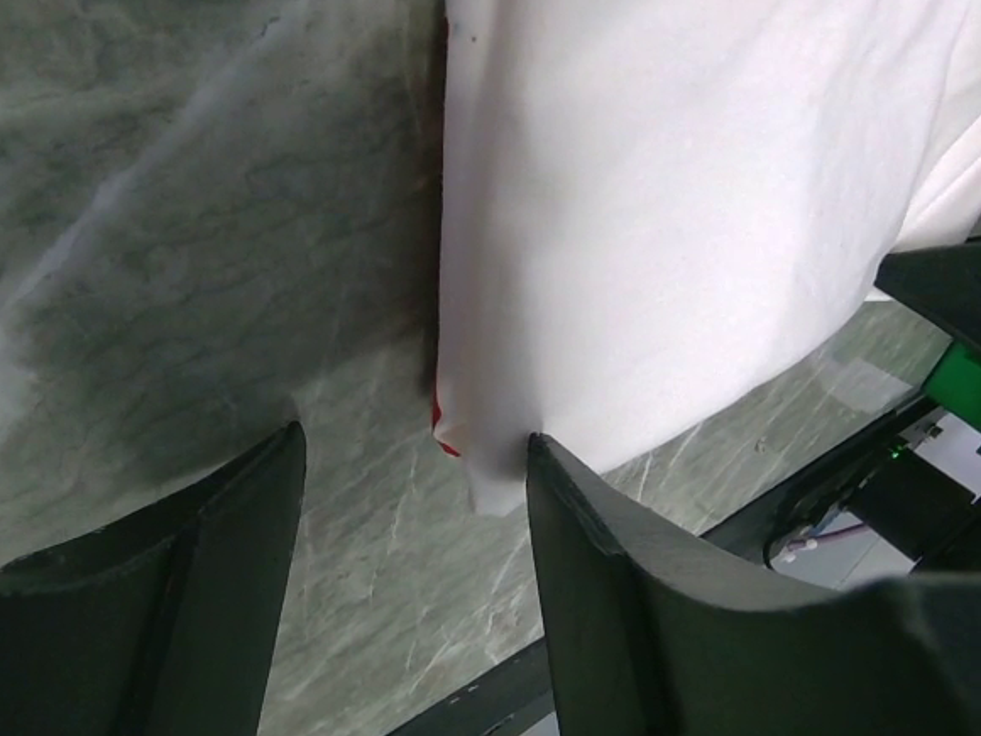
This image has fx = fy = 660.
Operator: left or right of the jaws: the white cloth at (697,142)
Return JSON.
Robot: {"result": "right"}
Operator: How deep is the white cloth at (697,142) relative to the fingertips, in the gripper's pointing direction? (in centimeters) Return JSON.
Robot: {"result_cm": 4.2}
